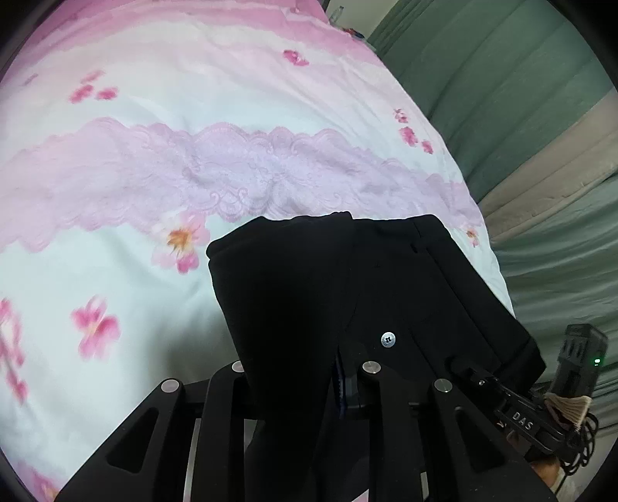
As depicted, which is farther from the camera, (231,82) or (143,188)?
(231,82)

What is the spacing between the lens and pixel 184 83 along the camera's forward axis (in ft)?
0.838

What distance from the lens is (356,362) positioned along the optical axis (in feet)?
0.288

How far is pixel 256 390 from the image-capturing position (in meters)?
0.076

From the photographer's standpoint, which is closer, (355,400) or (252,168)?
(355,400)

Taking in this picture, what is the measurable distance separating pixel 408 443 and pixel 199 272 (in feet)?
0.711

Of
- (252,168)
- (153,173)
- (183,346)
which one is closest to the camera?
(183,346)

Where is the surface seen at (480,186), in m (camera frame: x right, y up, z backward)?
(0.989, 0.424, -1.031)

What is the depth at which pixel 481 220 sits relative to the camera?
512 mm

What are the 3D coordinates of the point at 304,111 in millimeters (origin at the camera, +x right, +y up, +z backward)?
(-3, 255, -346)

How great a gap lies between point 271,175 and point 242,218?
7.8 centimetres

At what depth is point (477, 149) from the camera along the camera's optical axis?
980mm

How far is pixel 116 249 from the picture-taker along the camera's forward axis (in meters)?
0.178

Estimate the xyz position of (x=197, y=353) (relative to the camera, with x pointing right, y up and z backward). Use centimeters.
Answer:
(-9.8, -8.3, -18.9)

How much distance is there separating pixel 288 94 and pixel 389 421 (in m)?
0.449

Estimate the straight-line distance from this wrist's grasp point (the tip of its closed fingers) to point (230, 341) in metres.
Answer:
0.110

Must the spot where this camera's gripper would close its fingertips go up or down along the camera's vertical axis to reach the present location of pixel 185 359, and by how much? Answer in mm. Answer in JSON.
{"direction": "down", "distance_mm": 53}

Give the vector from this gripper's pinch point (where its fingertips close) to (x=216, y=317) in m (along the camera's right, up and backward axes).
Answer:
(-0.083, -0.018, -0.077)

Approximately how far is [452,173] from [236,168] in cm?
52.8

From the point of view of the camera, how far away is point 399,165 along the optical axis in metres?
0.414

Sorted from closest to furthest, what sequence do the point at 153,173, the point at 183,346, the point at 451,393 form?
the point at 451,393 < the point at 183,346 < the point at 153,173

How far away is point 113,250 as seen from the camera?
17.6 cm

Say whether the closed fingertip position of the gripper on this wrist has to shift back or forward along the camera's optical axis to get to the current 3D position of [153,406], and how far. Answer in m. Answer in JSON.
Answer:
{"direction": "back", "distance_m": 0.077}

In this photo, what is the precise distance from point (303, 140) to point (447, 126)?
52.39 inches

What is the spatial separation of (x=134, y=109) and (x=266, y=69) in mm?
262

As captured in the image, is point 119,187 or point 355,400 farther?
point 119,187

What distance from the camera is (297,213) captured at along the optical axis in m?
0.283
